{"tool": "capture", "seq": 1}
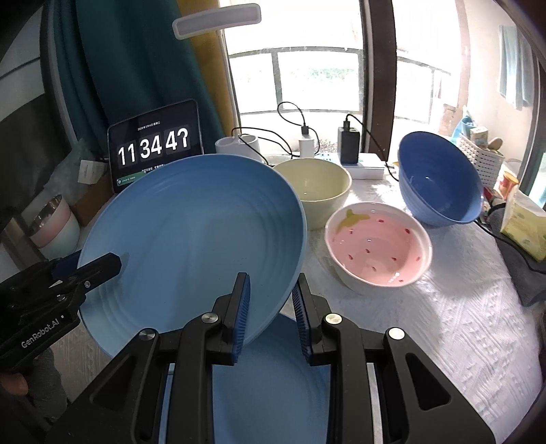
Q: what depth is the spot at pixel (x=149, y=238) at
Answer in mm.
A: around 156 mm
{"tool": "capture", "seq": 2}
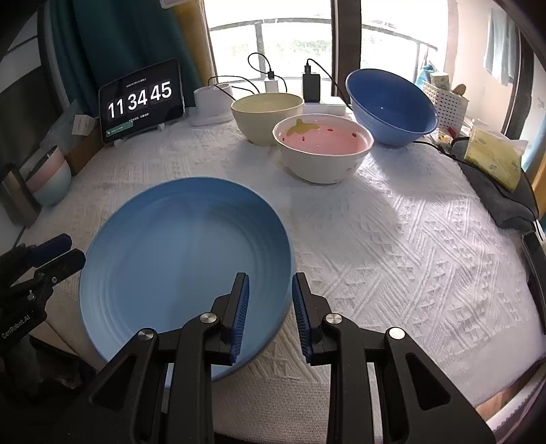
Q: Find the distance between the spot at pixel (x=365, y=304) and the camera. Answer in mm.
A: around 150 mm
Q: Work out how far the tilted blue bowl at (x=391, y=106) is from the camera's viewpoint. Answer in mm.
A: around 296 mm
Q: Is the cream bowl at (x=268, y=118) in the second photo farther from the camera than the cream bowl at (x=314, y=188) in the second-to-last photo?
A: no
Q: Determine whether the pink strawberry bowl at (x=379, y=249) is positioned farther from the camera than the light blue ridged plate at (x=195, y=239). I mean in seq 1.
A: yes
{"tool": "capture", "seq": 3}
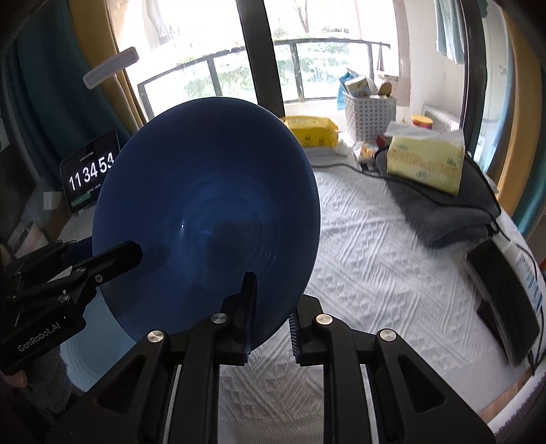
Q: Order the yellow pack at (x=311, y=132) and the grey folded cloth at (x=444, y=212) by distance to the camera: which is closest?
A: the grey folded cloth
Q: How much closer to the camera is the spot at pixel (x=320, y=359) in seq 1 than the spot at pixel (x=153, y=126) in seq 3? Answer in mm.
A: 62 mm
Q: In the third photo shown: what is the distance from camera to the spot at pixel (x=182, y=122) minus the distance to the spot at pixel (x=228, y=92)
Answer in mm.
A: around -1520 mm
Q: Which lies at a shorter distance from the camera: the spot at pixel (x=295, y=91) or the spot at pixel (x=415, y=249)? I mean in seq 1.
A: the spot at pixel (x=415, y=249)
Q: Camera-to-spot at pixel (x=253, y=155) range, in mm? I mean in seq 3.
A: around 136 mm
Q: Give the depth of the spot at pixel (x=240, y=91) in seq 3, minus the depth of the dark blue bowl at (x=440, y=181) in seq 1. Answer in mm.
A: 1397 mm
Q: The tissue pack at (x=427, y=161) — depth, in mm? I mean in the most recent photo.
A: around 218 mm
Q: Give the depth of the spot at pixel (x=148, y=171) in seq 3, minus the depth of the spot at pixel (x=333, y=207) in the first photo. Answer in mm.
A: -100 mm
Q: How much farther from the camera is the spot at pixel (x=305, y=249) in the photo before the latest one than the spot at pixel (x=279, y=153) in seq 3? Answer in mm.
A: 77 mm
